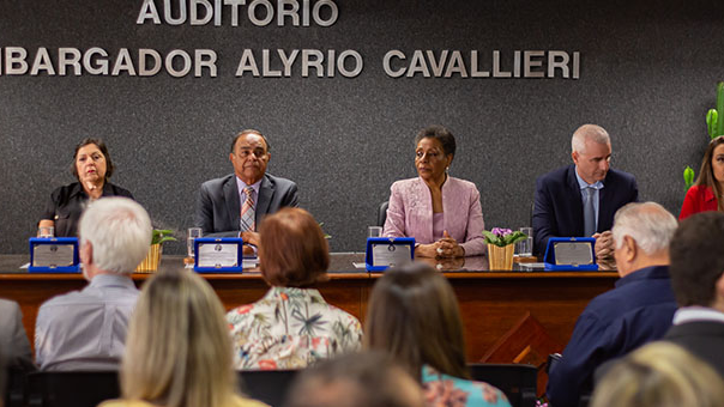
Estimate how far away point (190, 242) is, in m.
3.719
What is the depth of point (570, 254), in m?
3.631
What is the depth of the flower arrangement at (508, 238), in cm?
368.6
